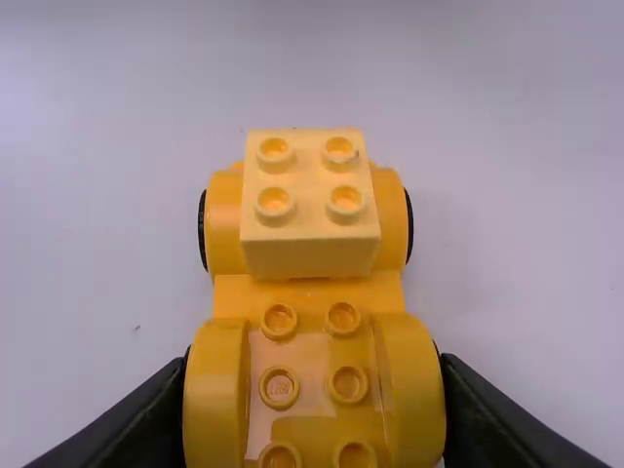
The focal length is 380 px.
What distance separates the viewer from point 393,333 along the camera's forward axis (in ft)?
0.291

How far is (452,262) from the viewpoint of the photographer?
0.427 ft

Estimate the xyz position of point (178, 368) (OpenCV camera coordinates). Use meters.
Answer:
(-0.030, 0.029, 0.086)

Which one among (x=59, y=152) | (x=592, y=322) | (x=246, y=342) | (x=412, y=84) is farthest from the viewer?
(x=412, y=84)

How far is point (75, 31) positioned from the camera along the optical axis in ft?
0.633

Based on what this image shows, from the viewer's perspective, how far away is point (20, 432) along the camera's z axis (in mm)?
101

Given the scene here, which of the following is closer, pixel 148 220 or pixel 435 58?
pixel 148 220

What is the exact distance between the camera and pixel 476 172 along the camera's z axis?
0.151 meters

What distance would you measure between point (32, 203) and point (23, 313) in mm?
44

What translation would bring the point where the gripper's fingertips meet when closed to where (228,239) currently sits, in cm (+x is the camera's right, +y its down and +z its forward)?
(-2.3, -3.5, 0.6)

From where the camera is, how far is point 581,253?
13.4cm

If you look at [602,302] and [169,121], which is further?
[169,121]

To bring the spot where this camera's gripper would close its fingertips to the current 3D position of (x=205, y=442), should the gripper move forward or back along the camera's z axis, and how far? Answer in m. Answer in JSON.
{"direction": "back", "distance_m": 0.018}

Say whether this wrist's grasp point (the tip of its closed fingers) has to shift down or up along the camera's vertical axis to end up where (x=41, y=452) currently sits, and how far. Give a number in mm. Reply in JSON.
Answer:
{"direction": "down", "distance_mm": 21}

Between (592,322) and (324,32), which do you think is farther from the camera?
(324,32)

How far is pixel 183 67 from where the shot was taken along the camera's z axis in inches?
7.09

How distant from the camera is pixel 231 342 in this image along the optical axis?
86mm

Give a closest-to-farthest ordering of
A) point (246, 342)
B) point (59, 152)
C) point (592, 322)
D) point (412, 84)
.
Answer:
point (246, 342), point (592, 322), point (59, 152), point (412, 84)

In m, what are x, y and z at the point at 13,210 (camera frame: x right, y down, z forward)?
(-0.109, -0.010, 0.137)

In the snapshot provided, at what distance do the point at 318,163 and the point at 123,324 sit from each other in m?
0.078

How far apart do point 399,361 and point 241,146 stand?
0.352 feet

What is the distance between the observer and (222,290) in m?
0.102

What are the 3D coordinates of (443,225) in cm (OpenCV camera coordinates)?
(4.7, -0.5, 13.8)

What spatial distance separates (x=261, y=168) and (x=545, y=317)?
10.0cm

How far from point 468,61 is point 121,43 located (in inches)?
6.79

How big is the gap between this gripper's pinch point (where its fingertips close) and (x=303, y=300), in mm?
20

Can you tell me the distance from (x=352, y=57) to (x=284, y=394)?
0.530ft
